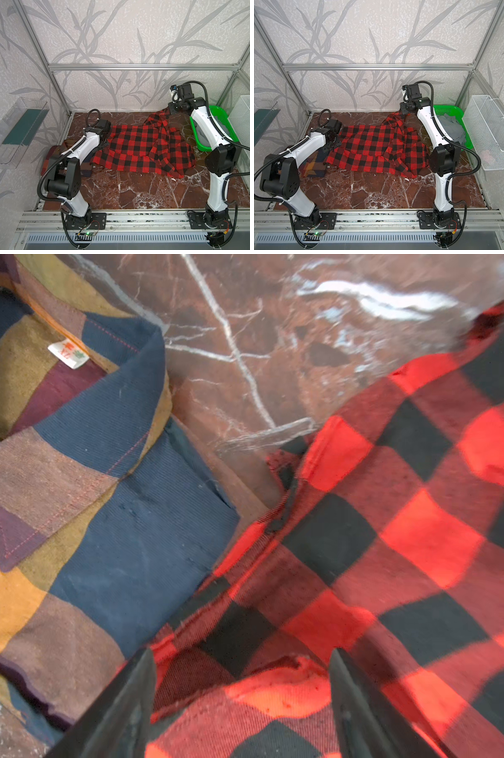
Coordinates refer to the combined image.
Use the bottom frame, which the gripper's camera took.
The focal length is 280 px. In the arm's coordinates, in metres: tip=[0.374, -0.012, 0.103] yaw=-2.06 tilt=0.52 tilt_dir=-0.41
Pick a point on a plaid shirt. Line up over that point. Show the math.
Plaid shirt: pixel (36, 480)
Where the gripper would land: (244, 607)
Error right in the image ≈ -0.118 m
Error up in the image ≈ 0.069 m
Image right, in the arm's axes = (cos(yaw), sin(yaw)) = (cos(-2.06), sin(-2.06)) = (-0.470, -0.883)
Image up, in the arm's axes = (-sin(yaw), cos(yaw)) = (0.883, -0.470)
Move = error right × image right + error up × image up = -0.118 × (-0.470, -0.883) + 0.069 × (0.883, -0.470) = (0.116, 0.072) m
Goal = tip + move = (0.374, -0.012) + (0.116, 0.072) = (0.490, 0.060) m
Length of the move = √(0.116² + 0.072²) = 0.137 m
Already lined up (within 0.02 m)? 0.137 ≥ 0.02, so no
